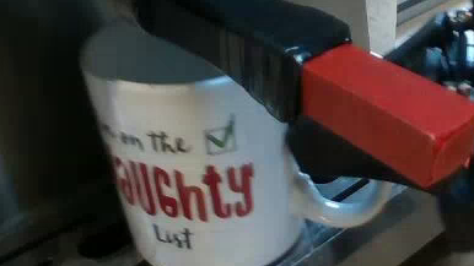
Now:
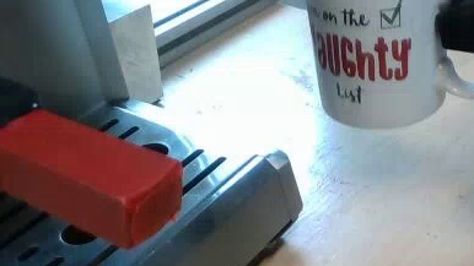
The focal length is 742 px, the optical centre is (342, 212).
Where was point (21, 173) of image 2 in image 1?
[333, 101]
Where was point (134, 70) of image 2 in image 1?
[373, 25]
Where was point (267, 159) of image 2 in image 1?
out of view
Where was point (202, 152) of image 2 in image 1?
hidden
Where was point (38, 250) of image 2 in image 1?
hidden
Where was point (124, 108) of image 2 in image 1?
hidden
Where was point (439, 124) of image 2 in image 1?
out of view
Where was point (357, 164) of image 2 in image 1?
out of view
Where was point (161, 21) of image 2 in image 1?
out of view
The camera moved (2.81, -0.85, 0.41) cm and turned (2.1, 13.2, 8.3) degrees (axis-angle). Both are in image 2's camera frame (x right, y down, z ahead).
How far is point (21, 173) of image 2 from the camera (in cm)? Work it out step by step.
Match in image 1: (333, 101)
Lens distortion: small
Corrected for the turn = (333, 101) rotated by (-2.1, -13.2, -8.3) degrees = (145, 141)
Shift in x = 145 - 21 = 124 px
Pixels from centre = 145 - 342 = -197 px
Depth = (focal length × move right - pixels from centre × move ahead) / shift = (742 × 2.81 - (-197) × 0.41) / 124 = (2085.02 - (-80.77)) / 124 = 2165.79 / 124 = 17.5 cm
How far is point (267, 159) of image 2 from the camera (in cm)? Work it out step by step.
Match in image 1: out of view, so can't triangulate
Estimated depth ≈ 42.7 cm
